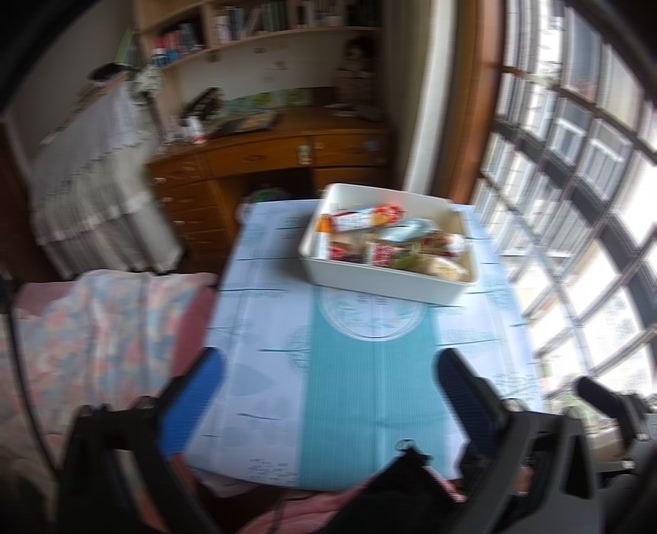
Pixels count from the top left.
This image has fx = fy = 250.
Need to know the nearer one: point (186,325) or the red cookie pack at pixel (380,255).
The red cookie pack at pixel (380,255)
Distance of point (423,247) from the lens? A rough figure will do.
Roughly 44cm
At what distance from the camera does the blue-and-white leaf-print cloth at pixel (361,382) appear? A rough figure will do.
Roughly 38cm
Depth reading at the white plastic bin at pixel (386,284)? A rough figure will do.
Roughly 44cm
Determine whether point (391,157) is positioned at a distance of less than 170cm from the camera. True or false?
True
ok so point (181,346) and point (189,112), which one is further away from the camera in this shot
Point (189,112)
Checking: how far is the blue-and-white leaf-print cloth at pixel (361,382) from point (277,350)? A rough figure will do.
Roughly 15cm
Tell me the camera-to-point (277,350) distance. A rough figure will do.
Roughly 42cm
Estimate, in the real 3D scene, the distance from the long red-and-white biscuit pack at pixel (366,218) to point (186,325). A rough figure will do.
Roughly 55cm
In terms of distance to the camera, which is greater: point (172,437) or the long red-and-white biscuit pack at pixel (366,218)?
The long red-and-white biscuit pack at pixel (366,218)
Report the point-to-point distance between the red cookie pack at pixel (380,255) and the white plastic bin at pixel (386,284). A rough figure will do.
Roughly 7cm
